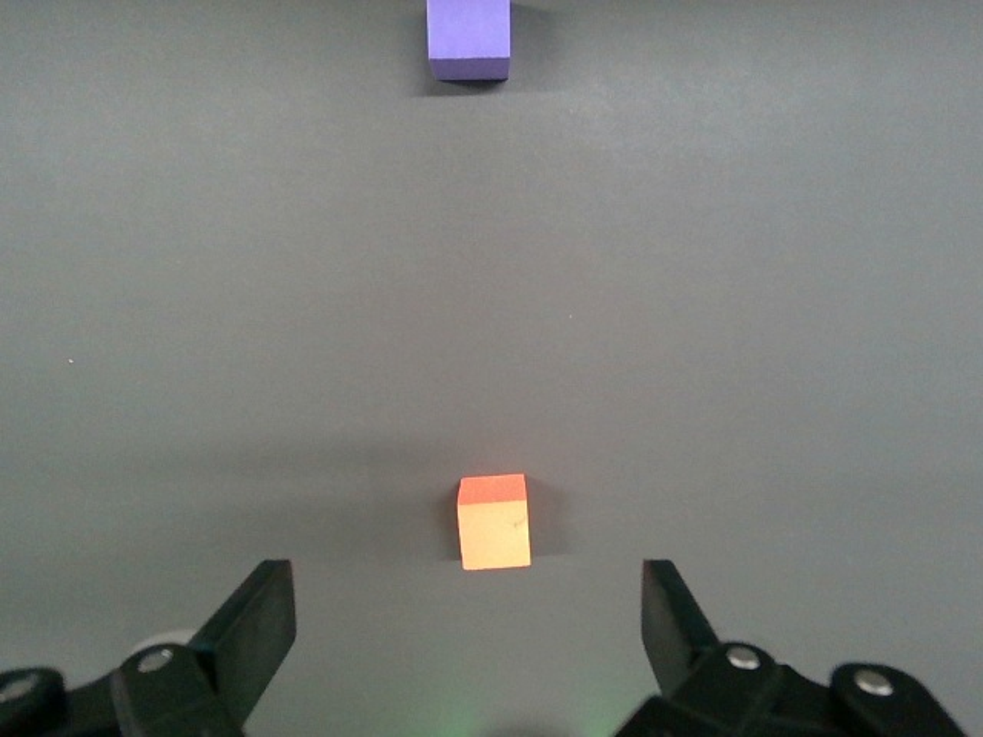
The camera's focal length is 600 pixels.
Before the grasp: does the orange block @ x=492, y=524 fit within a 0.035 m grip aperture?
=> No.
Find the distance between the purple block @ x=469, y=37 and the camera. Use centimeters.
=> 43.7 cm.
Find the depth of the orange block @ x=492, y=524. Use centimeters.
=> 52.0 cm.
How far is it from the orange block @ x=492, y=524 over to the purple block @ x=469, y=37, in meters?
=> 0.390 m.
